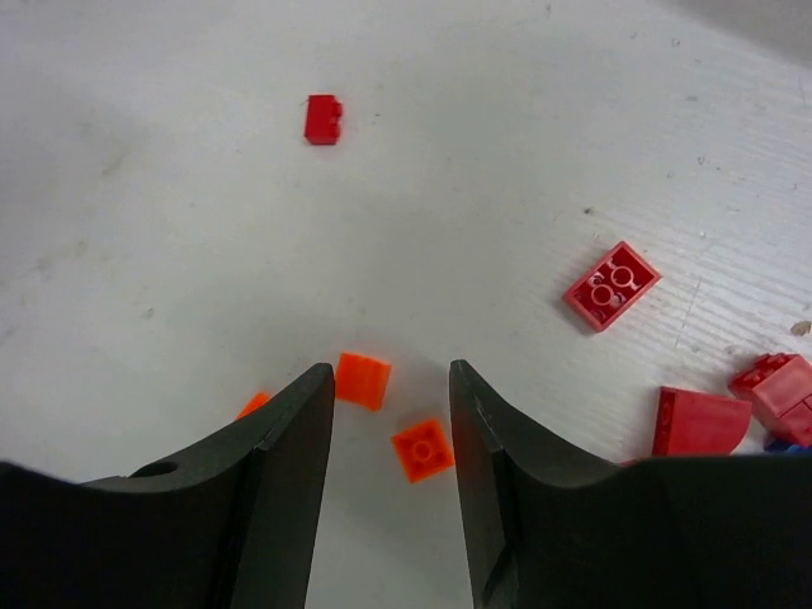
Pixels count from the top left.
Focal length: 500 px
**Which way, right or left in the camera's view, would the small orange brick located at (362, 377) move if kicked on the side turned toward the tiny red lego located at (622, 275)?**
Left

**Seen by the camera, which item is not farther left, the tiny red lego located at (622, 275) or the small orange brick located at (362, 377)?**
The tiny red lego

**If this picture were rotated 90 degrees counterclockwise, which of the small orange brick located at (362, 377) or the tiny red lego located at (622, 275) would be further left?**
The tiny red lego

